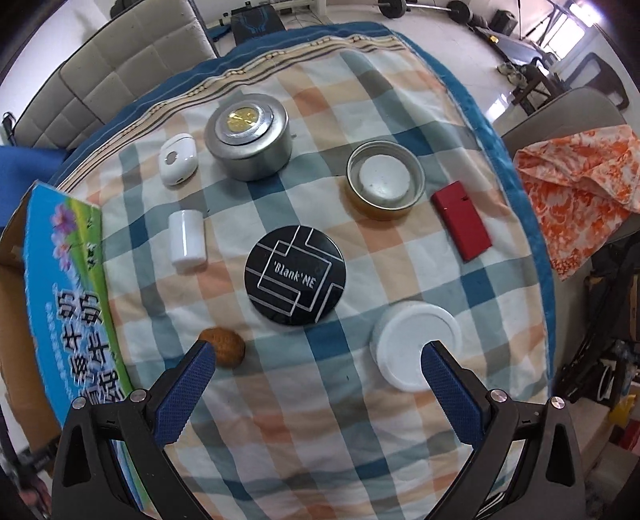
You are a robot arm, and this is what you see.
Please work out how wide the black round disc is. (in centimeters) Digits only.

7.8

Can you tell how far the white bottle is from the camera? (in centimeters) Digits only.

18.7

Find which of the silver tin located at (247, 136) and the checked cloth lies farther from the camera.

checked cloth

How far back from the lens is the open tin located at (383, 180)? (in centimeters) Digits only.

18.9

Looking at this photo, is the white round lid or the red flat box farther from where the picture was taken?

red flat box

